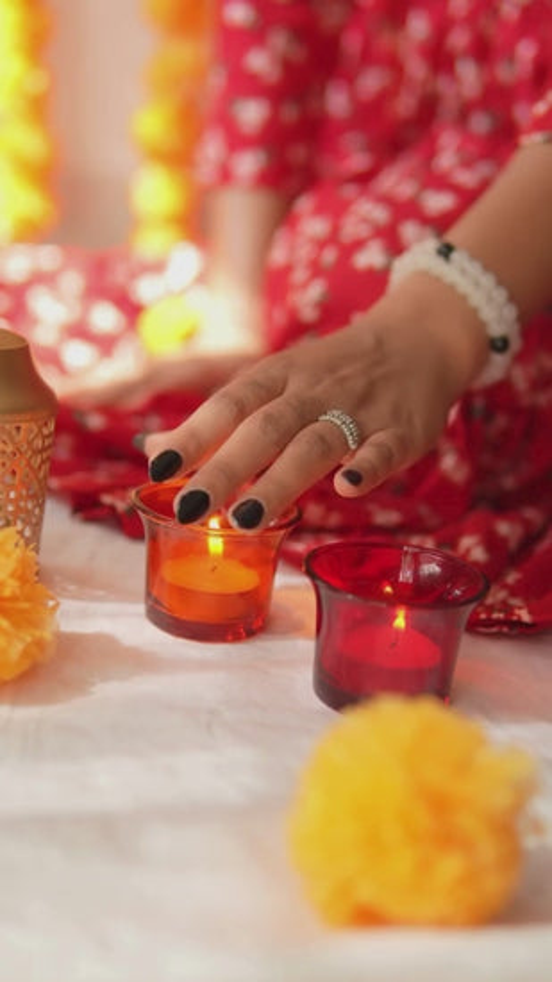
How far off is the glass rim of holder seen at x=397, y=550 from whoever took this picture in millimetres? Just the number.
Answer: 603
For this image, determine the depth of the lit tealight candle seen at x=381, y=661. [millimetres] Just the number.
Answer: 559
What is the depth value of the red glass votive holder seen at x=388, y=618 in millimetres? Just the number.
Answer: 559
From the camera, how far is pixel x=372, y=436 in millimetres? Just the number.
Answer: 630
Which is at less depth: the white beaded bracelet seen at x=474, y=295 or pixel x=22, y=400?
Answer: pixel x=22, y=400
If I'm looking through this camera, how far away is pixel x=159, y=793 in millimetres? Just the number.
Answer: 518
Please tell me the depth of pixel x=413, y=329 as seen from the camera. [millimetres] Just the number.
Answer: 678
